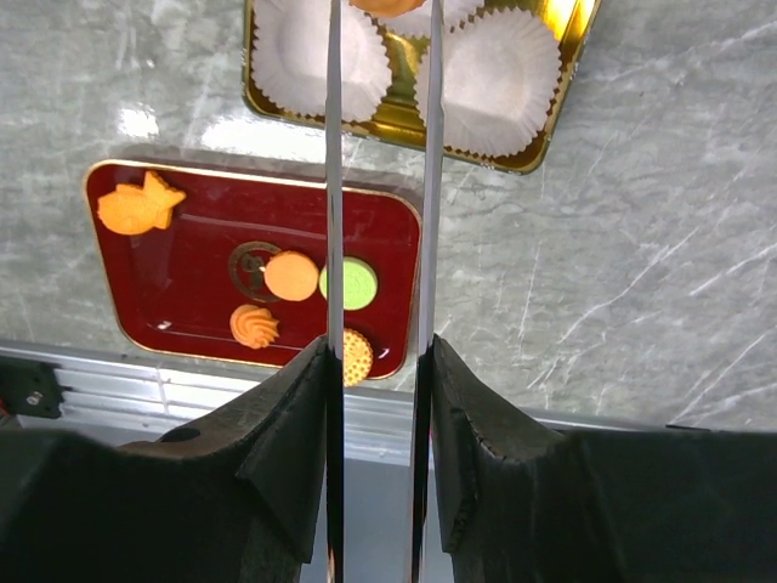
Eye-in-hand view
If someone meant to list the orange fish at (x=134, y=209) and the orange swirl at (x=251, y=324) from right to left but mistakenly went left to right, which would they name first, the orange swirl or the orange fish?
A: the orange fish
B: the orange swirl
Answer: A
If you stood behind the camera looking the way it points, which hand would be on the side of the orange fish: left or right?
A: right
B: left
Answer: B
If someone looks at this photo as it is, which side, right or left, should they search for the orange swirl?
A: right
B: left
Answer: B
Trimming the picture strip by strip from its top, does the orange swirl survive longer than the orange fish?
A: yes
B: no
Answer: A
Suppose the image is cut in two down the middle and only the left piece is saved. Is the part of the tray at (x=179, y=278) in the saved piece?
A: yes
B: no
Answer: A
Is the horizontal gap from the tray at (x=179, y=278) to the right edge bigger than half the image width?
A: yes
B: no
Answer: A
